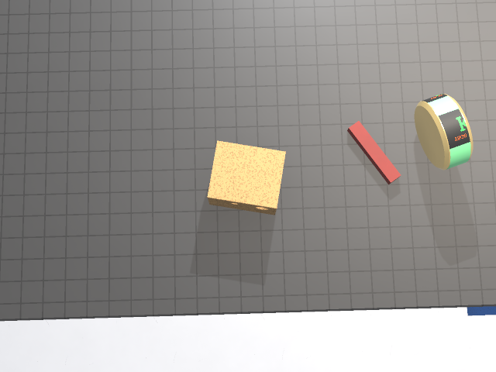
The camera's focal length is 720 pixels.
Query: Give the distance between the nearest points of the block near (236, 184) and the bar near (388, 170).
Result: Roughly 9 cm
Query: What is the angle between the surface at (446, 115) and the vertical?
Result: Roughly 77°
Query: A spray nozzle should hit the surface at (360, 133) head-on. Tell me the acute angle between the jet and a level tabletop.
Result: Roughly 90°
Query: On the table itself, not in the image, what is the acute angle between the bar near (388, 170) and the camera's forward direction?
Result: Roughly 37°
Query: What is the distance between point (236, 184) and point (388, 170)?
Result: Roughly 19 cm
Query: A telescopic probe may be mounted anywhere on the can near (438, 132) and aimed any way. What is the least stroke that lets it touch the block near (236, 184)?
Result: Roughly 16 cm
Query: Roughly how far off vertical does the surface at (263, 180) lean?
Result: Roughly 90°
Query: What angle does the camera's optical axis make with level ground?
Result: Roughly 79°
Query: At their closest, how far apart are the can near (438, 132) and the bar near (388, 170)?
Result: Roughly 4 cm
